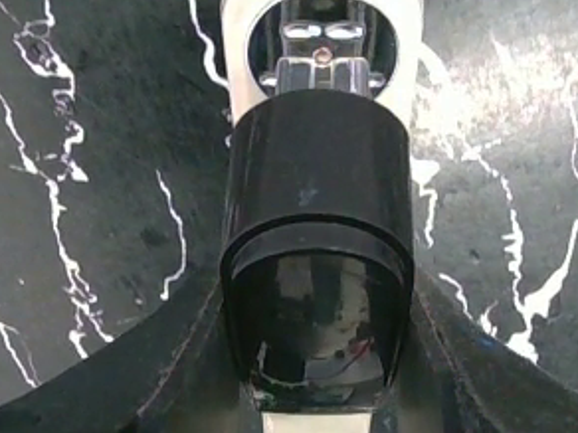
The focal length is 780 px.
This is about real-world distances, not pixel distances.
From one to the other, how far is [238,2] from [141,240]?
4.20 inches

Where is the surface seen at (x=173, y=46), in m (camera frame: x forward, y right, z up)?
(0.212, -0.031, 0.047)

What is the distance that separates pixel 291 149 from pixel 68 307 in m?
0.15

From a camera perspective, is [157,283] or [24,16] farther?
[157,283]

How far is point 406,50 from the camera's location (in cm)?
15.3

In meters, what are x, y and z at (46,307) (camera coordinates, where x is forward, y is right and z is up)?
(0.247, -0.075, -0.028)

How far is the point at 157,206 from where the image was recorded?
232 mm

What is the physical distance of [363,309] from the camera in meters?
0.12

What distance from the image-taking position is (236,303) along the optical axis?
115 millimetres

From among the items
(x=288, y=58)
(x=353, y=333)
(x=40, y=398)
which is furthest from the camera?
(x=288, y=58)

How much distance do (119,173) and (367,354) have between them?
14.8cm

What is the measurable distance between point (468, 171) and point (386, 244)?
116mm

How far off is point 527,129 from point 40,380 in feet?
0.57

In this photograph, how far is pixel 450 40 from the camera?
0.688ft

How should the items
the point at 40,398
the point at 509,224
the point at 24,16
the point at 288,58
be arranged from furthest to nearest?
the point at 509,224
the point at 24,16
the point at 288,58
the point at 40,398

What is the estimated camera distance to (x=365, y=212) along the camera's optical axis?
0.12 metres

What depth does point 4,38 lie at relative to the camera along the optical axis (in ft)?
0.70

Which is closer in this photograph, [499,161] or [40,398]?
[40,398]

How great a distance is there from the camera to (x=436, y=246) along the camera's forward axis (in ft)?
0.77

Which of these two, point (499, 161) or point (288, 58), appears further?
point (499, 161)

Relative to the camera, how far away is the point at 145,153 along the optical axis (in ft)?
0.74

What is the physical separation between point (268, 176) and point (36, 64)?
0.12m

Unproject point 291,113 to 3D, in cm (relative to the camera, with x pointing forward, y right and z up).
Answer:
(12.5, 0.1, 1.7)
